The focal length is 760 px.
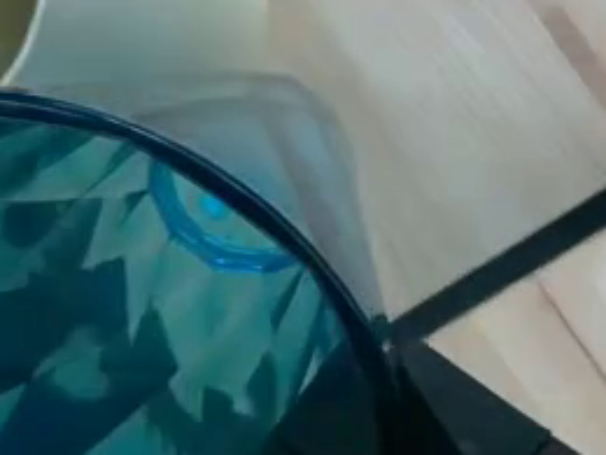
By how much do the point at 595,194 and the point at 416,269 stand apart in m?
0.069

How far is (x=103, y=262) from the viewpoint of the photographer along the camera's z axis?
0.150 metres

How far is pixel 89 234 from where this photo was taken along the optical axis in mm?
148

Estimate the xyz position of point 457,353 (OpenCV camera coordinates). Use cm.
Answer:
(9.0, 7.3, 43.2)

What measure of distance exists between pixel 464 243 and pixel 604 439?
0.694 feet

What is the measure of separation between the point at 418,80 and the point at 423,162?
0.029 m

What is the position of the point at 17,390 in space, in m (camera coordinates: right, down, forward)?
(-0.052, 0.030, 0.141)

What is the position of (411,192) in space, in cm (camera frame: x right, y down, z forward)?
(4.0, -1.3, 27.4)

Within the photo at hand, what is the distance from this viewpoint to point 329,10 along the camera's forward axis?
11.03 inches

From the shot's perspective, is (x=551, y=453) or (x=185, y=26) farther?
(x=185, y=26)

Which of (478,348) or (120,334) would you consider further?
(478,348)

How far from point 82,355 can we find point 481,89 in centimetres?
17.2

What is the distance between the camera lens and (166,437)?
138 millimetres

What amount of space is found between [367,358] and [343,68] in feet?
0.653

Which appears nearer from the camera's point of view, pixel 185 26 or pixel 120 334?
pixel 120 334

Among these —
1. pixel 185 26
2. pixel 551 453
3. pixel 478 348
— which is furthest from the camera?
pixel 478 348

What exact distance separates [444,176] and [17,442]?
0.579 feet

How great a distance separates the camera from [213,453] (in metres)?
0.135

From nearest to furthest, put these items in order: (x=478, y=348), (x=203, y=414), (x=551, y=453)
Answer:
1. (x=551, y=453)
2. (x=203, y=414)
3. (x=478, y=348)

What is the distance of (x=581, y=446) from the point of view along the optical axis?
1.364 ft

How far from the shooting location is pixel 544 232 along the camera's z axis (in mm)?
249

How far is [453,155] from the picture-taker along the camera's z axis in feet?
0.879

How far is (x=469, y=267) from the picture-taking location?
10.58 inches
